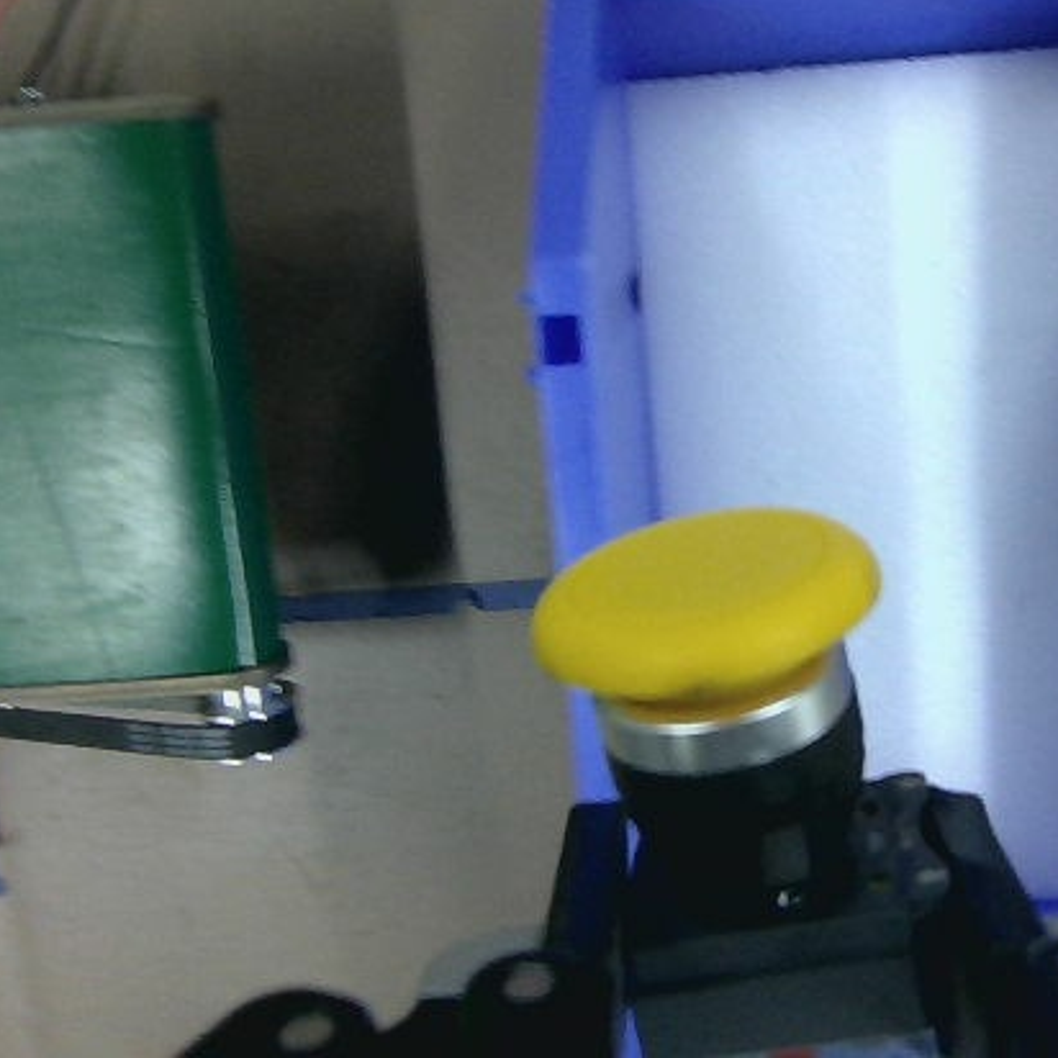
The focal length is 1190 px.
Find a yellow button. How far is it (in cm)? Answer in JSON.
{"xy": [704, 615], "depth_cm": 13.5}
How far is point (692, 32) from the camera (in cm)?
31.2
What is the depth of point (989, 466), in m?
0.353
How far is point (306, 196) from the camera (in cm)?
37.2
